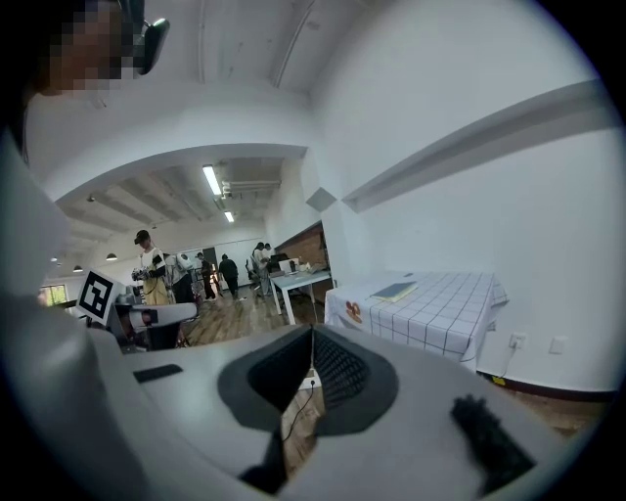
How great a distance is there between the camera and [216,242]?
522.7 cm

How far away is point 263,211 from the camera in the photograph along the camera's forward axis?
223.62 inches

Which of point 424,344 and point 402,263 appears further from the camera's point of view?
point 402,263

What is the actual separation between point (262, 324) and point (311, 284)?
1141 millimetres

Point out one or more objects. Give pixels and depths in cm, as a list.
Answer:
- notebook (393, 291): 69.5 cm

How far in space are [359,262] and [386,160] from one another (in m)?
0.90

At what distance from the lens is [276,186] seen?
11.612ft

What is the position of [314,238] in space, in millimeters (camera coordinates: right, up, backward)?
(-15, 192, -2475)

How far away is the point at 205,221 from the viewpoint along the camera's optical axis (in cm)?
514.1

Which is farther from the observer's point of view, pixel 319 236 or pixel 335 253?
pixel 319 236

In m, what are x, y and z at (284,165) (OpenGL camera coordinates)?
(-0.673, 1.808, -2.901)

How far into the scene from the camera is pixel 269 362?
6.0 centimetres

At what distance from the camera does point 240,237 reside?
5.56 m

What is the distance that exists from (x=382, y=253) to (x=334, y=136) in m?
1.23

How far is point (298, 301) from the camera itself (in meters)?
3.07

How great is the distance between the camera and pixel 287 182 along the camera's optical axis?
287.5cm

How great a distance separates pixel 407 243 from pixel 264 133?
1.66 m

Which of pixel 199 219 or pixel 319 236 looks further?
pixel 199 219
